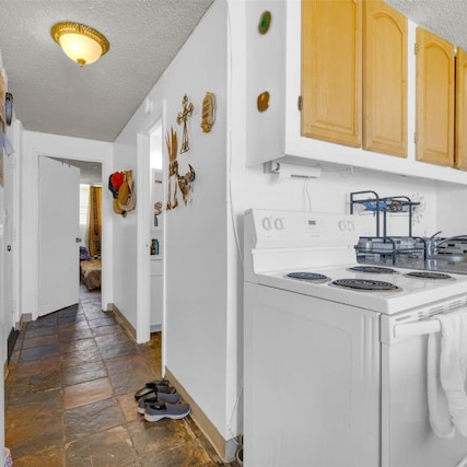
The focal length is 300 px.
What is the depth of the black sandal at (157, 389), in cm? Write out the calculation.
Edge pixels: (134, 396), (175, 388)
Actual size ≈ 27.9 cm
Size in pixels = √((175 − 134)² + (396 − 388)²) = 42 px
Depth = focal length × actual size / size in pixels = 300 × 27.9 / 42 = 199.3 cm
